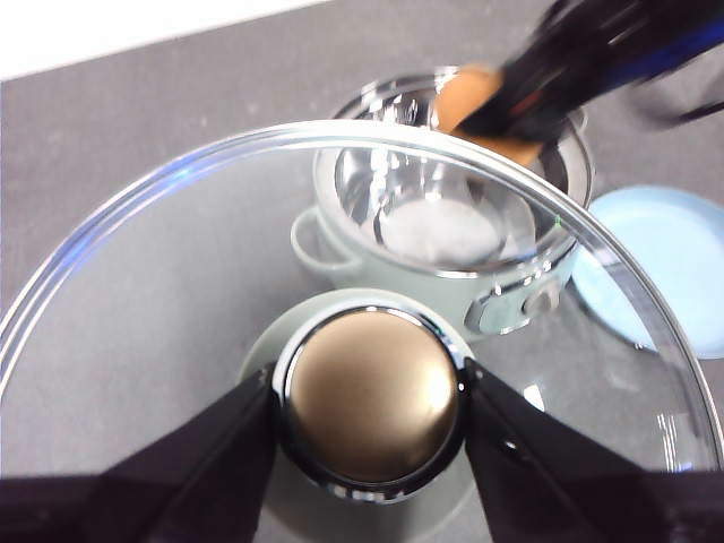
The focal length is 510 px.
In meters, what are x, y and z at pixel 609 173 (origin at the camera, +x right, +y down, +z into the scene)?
(0.281, -0.116, 0.607)

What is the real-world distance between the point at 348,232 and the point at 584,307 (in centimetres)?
26.3

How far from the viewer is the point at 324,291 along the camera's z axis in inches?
21.09

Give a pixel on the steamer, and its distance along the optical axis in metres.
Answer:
(453, 238), 0.502 metres

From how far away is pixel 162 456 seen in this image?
84 mm

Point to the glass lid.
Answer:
(148, 307)

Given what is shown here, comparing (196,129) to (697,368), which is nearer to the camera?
(697,368)

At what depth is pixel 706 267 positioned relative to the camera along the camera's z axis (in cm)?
52.5

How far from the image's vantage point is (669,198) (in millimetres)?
561

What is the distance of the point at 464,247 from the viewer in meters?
0.49

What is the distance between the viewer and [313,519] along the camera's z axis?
0.12 metres

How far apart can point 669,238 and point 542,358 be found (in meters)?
0.20

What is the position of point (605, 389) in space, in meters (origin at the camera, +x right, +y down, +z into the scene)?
(0.213, 0.106, 0.467)

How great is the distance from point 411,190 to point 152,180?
386 millimetres

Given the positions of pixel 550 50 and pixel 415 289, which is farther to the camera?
pixel 415 289

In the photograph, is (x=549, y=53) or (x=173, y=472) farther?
(x=549, y=53)

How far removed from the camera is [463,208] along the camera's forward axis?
1.700 feet

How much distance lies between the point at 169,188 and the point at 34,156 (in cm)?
62.4

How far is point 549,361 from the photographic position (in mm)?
483

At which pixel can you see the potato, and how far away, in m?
[466,95], 0.391 m
